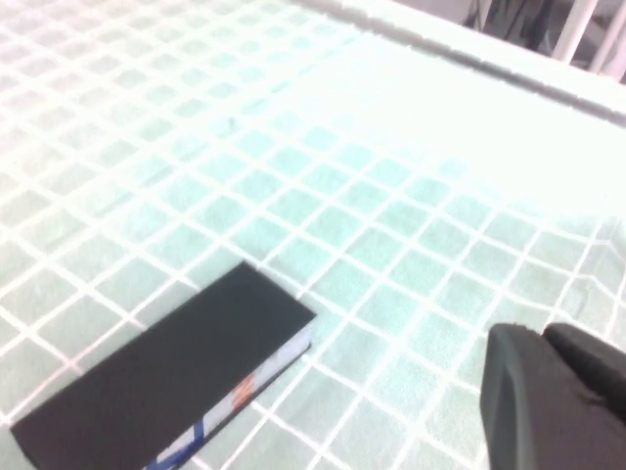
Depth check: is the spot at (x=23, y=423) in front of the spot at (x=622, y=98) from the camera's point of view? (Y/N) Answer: Y
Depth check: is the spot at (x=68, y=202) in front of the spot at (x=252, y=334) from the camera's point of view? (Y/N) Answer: N
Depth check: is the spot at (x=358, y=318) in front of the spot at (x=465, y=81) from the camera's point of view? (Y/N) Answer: Y
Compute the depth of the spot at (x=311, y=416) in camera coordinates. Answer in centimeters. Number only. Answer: 35.7
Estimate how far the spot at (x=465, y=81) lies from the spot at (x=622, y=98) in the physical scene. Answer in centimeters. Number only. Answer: 17.3
